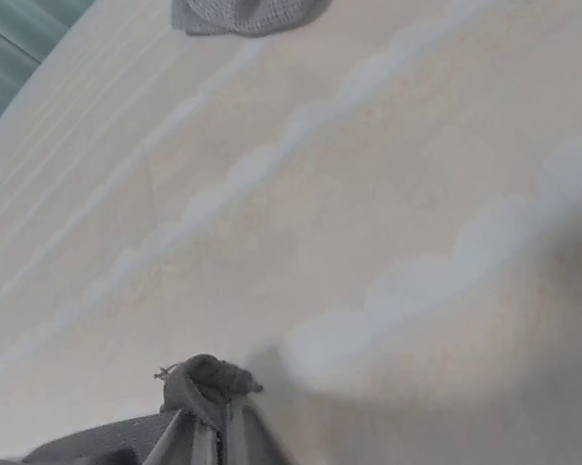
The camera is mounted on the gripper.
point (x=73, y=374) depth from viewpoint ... 146 millimetres
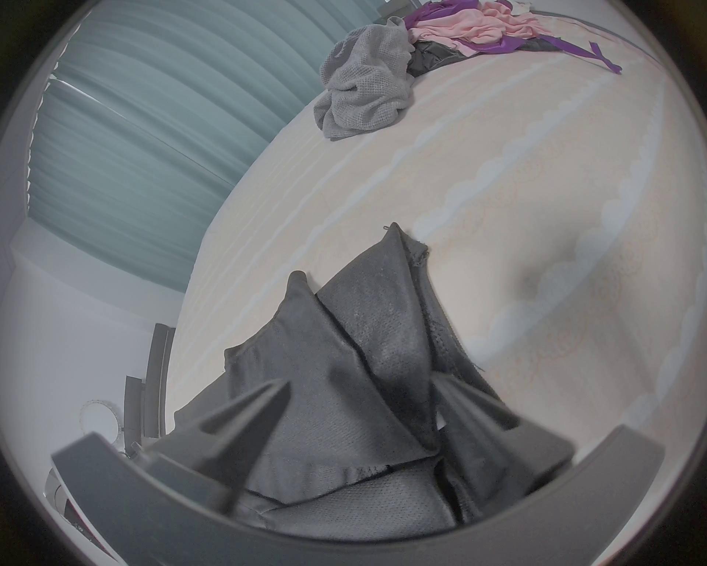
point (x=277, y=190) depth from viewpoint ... 323 millimetres
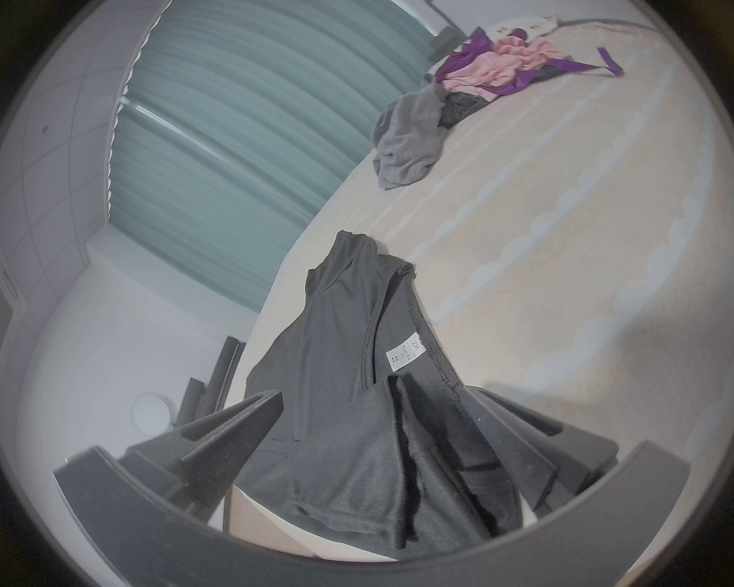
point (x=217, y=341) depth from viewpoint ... 1958 millimetres
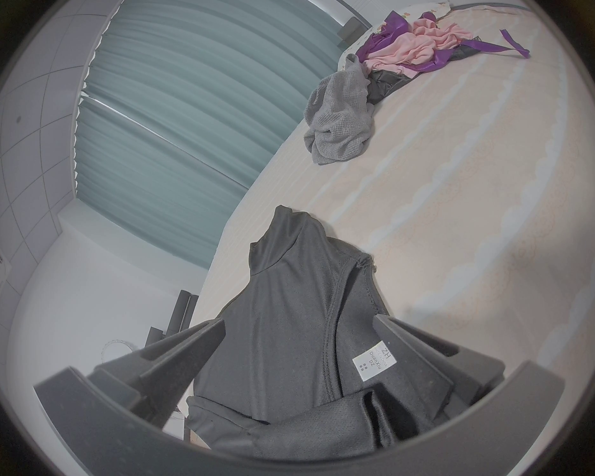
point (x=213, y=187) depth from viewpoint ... 1571 millimetres
